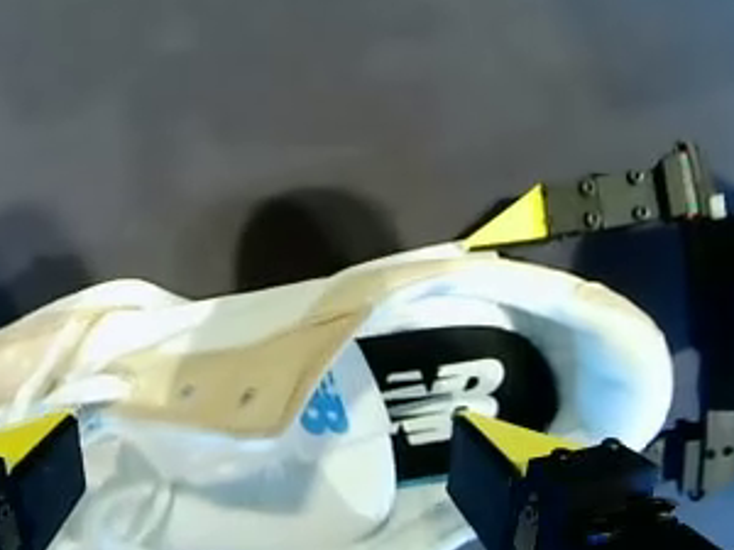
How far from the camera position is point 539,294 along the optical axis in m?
0.142

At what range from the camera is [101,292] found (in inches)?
7.18

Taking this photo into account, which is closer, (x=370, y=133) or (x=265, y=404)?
(x=265, y=404)

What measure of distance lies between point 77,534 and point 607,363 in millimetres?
154

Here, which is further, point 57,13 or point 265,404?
point 57,13

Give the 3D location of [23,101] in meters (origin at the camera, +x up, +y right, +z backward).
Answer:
(0.079, -0.156, -0.190)

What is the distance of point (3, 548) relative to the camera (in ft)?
0.202

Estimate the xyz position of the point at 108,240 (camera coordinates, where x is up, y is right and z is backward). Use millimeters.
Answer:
(13, -109, -199)

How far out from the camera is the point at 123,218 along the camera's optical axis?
0.658ft

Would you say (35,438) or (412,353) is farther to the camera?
(412,353)

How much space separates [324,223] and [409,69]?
0.083 metres

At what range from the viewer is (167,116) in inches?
8.05

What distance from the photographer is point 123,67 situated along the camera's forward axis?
0.656 feet

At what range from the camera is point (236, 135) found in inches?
8.30

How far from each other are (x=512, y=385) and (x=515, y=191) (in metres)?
0.093

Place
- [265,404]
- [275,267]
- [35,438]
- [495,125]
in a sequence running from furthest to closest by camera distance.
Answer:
[495,125], [275,267], [265,404], [35,438]

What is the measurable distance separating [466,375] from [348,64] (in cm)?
14.3

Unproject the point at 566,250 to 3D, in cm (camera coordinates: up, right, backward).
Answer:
(1.0, 9.9, -24.3)

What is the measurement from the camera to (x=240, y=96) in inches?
8.31

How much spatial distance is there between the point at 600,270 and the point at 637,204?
74 mm

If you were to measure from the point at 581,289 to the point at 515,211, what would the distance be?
0.065 meters

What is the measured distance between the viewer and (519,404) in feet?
0.628

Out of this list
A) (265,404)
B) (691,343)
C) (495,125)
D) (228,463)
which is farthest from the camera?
(691,343)
